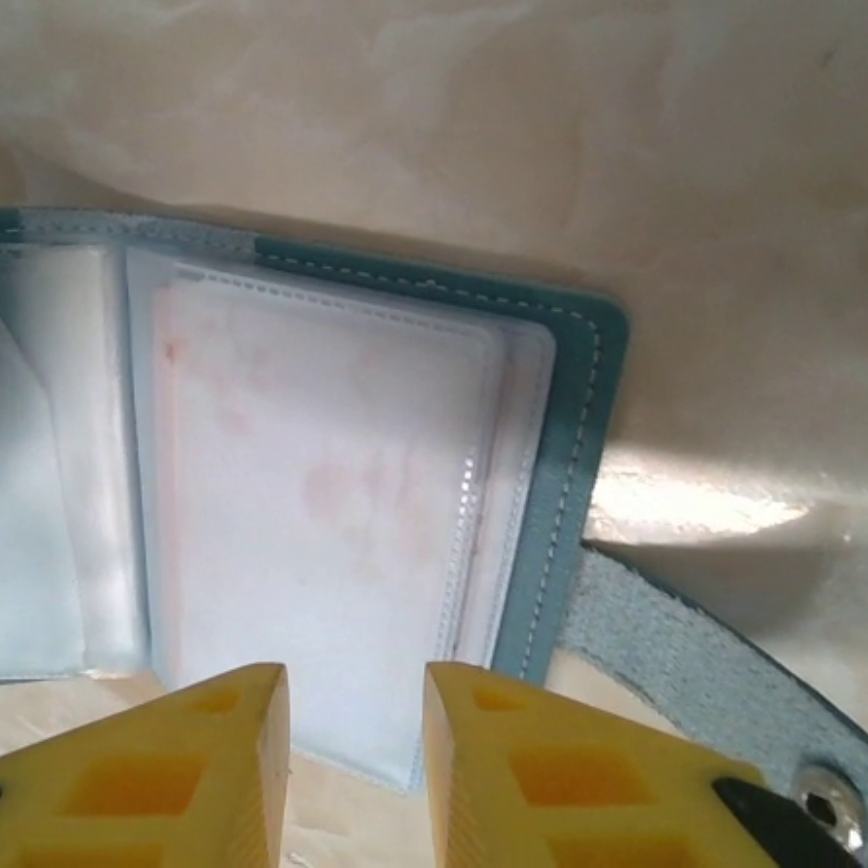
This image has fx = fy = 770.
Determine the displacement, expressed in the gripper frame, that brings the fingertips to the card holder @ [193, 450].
2.8 cm left, 0.8 cm up and 4.8 cm forward.
